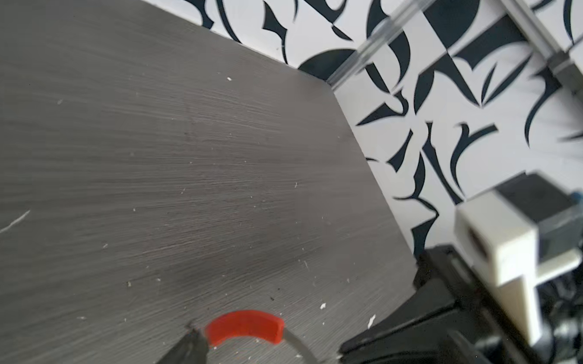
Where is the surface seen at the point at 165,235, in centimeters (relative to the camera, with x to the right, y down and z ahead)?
(-12.9, 5.2, 31.6)

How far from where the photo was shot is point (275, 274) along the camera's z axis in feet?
1.259

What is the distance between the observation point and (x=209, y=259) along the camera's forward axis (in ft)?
1.099

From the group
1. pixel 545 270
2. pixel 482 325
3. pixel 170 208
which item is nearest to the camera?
pixel 545 270

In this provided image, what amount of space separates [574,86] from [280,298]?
2.164ft

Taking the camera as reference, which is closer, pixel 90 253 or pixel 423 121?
pixel 90 253

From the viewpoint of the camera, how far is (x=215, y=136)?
43.8 cm

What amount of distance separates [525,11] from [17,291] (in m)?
0.873

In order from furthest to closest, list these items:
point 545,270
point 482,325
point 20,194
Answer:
point 20,194 > point 482,325 > point 545,270

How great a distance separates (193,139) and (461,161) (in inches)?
24.00

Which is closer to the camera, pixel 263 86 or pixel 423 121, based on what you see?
pixel 263 86

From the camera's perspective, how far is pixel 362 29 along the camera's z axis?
763 millimetres

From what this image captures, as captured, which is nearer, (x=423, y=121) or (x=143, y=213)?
(x=143, y=213)

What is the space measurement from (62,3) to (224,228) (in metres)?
0.318

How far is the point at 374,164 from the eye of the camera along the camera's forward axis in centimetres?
82.7

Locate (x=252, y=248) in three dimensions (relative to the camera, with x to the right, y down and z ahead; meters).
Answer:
(-0.047, 0.081, 0.381)

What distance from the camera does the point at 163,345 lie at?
10.49 inches

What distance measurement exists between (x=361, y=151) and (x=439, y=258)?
67.8 cm

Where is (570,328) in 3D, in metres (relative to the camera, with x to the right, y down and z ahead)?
(0.188, 0.093, 0.176)

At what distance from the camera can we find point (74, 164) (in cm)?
29.4

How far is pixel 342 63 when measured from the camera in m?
0.853

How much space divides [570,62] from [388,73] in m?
0.395

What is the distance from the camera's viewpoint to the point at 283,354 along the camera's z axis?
33.5cm
